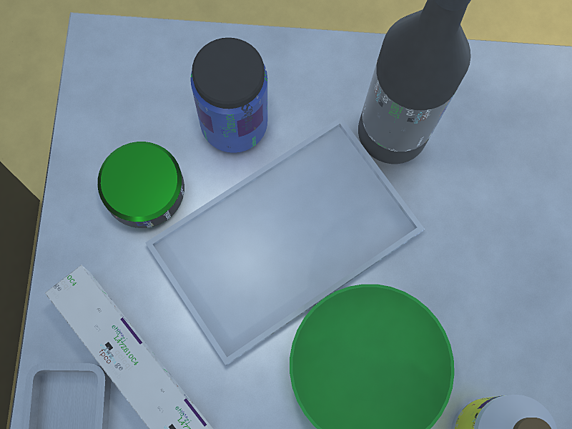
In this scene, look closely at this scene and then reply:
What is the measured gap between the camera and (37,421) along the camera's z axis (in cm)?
76.9

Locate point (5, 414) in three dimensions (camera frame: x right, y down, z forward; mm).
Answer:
(-564, 402, 1599)

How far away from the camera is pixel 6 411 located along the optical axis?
1603 mm

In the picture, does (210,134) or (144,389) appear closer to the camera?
(144,389)

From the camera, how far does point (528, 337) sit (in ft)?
2.64

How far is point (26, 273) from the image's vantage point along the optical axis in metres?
1.68

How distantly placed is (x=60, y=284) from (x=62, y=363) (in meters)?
0.08

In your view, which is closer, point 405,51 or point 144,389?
point 405,51

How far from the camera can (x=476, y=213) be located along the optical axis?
2.741ft

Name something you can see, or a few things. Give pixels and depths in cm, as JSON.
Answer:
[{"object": "can", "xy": [141, 184], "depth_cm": 79.9}, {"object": "jar", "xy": [230, 94], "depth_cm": 72.1}, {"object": "tray", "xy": [283, 239], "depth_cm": 82.1}, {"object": "bowl", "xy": [371, 361], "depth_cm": 79.0}]

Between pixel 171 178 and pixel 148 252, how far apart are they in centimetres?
8.2

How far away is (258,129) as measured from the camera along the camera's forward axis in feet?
2.65

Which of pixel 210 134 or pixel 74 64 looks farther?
pixel 74 64

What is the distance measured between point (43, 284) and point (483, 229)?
0.46 m

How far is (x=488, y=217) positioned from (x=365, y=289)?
16.5 cm

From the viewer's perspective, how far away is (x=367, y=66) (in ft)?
2.87

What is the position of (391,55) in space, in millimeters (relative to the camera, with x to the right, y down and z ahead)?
(88, -133, 663)

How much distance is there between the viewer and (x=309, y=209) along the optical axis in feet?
2.72
